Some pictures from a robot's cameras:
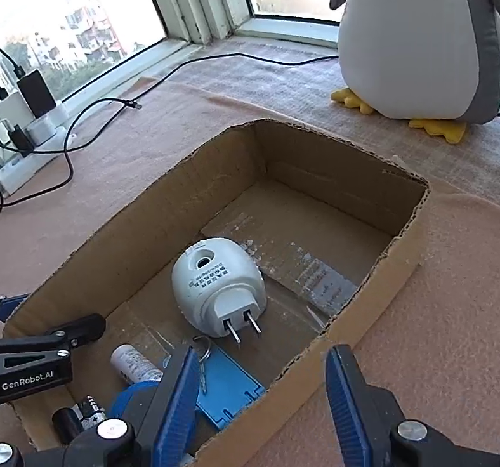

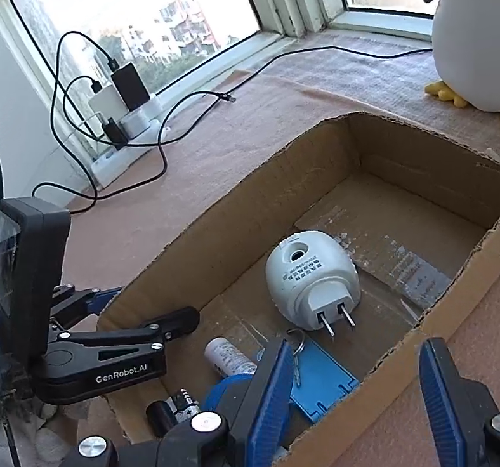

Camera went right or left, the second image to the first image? right
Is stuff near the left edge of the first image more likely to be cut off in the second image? no
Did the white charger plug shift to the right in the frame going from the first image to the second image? yes
